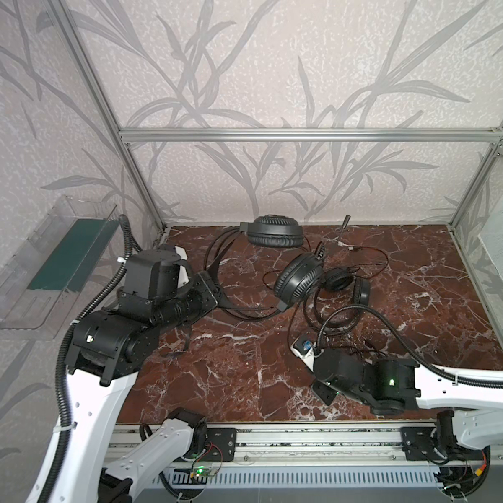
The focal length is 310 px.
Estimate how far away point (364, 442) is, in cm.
76.4
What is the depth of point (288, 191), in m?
1.16
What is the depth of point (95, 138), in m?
0.89
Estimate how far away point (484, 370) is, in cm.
47.2
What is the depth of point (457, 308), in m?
1.00
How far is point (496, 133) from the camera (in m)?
0.96
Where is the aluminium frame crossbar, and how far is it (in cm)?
(125, 135), 95.7 cm
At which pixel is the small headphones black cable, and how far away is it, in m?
(351, 248), 1.157 m
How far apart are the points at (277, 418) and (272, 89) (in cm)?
89.8
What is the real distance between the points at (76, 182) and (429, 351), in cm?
108.9
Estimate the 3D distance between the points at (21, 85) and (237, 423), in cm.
90.8
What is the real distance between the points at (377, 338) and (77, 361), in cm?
77.7
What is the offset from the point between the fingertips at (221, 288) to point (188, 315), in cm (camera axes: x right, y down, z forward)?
-2.1, 2.7, -13.2
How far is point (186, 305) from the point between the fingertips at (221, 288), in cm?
13.7
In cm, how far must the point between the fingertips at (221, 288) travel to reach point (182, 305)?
14.5
